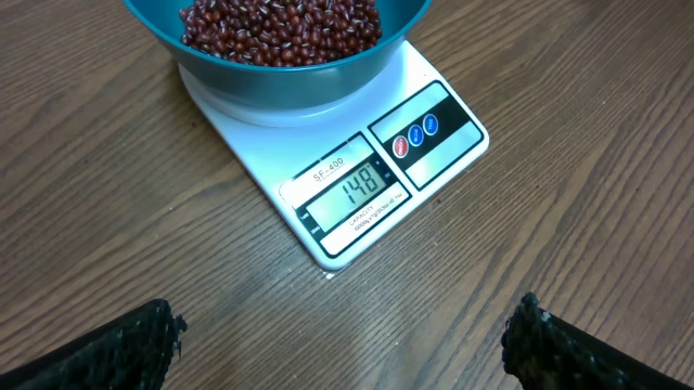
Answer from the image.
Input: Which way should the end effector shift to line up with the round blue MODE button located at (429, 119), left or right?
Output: Right.
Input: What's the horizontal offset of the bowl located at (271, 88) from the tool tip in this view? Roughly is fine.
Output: 4 centimeters to the left.
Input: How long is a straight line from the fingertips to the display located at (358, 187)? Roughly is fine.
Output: Roughly 14 centimeters.
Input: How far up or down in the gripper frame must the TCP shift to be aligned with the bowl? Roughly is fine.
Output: 4 centimeters up.
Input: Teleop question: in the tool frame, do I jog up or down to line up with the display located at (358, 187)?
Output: Down.
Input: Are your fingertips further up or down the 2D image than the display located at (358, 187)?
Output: Down.
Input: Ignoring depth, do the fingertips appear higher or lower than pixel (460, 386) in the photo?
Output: Higher.
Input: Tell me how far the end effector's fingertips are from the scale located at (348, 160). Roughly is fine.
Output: Roughly 15 centimeters.
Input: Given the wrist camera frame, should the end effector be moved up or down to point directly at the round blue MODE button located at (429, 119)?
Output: Up.
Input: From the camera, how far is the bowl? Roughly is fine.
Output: Roughly 17 centimeters.
